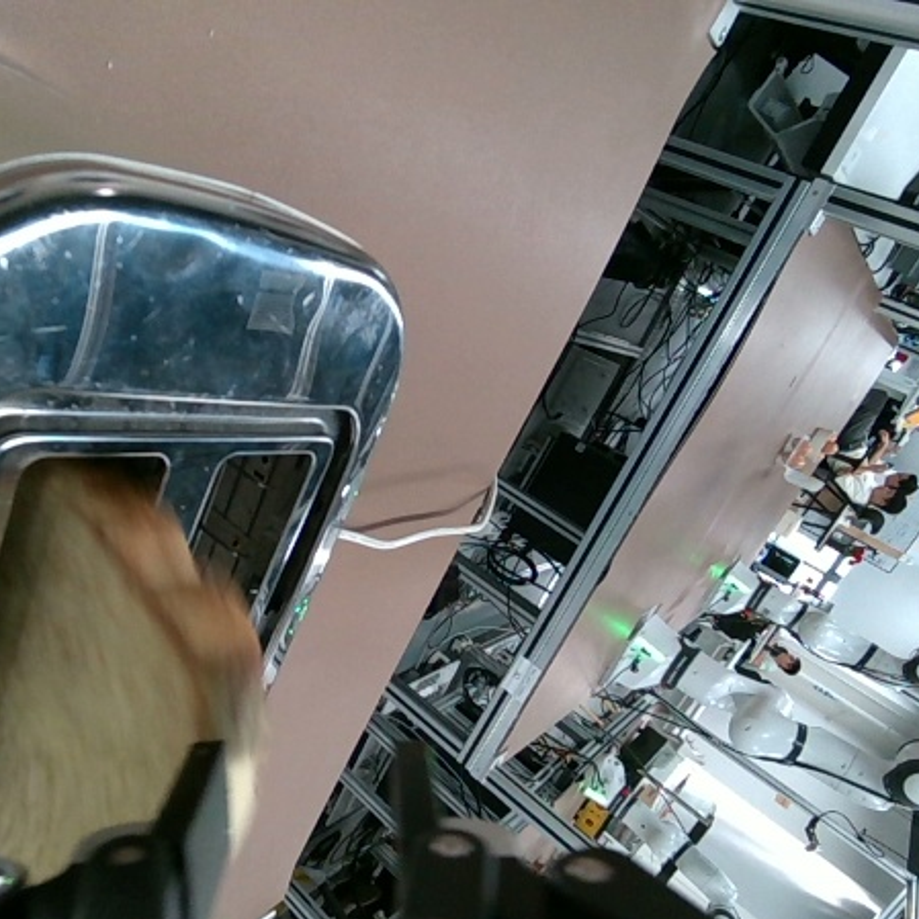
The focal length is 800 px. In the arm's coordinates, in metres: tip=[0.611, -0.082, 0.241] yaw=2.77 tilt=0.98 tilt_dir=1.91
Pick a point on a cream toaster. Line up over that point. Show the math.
Cream toaster: pixel (11, 308)
Spot straight below the gripper: (262, 733)
Gap right in the picture ~ -0.004 m
Gap up in the picture ~ 0.088 m
Picture right, in the arm's axes = (cos(yaw), sin(yaw)) = (cos(2.77), sin(2.77)) = (-0.932, 0.363)
Picture up, in the arm's axes = (-sin(yaw), cos(yaw)) = (-0.363, -0.932)
Move = gap right * picture right + gap up * picture up = -0.004 * (-0.932, 0.363) + 0.088 * (-0.363, -0.932) = (-0.028, -0.083) m
New position = tip + move = (0.611, -0.082) + (-0.028, -0.083) = (0.583, -0.165) m
Distance to move = sqrt((-0.028)**2 + (-0.083)**2) = 0.088 m
Lined up to begin with (within 0.02 m)? 0.088 >= 0.02, so no
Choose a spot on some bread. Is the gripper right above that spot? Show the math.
Bread: pixel (95, 678)
Spot straight below the gripper: (262, 733)
Gap right in the picture ~ -0.020 m
Gap up in the picture ~ 0.014 m
Picture right, in the arm's axes = (cos(yaw), sin(yaw)) = (cos(2.77), sin(2.77)) = (-0.932, 0.363)
Picture up, in the arm's axes = (-sin(yaw), cos(yaw)) = (-0.363, -0.932)
Move = gap right * picture right + gap up * picture up = -0.020 * (-0.932, 0.363) + 0.014 * (-0.363, -0.932) = (0.014, -0.020) m
New position = tip + move = (0.611, -0.082) + (0.014, -0.020) = (0.625, -0.102) m
Distance to move = sqrt(0.014**2 + (-0.020)**2) = 0.024 m
Lined up (within 0.02 m)? 0.024 >= 0.02, so no
